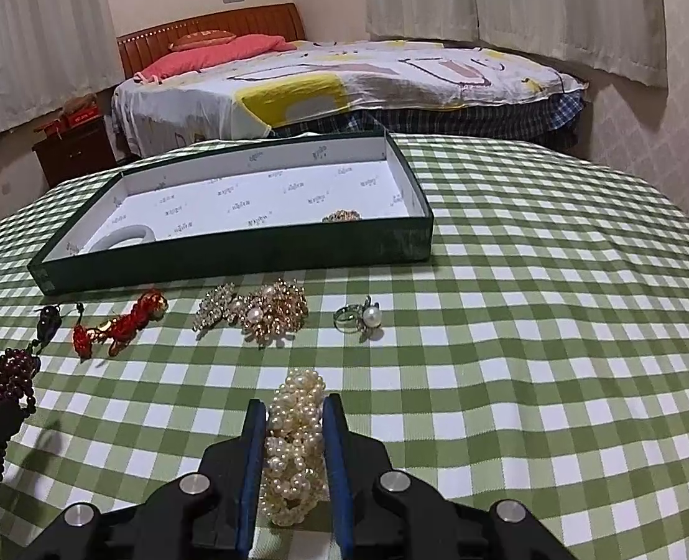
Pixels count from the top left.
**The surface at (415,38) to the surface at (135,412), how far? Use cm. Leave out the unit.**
213.8

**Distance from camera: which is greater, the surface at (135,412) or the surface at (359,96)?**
surface at (359,96)

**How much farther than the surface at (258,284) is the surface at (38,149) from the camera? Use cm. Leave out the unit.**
129.7

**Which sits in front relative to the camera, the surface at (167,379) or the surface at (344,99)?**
surface at (167,379)

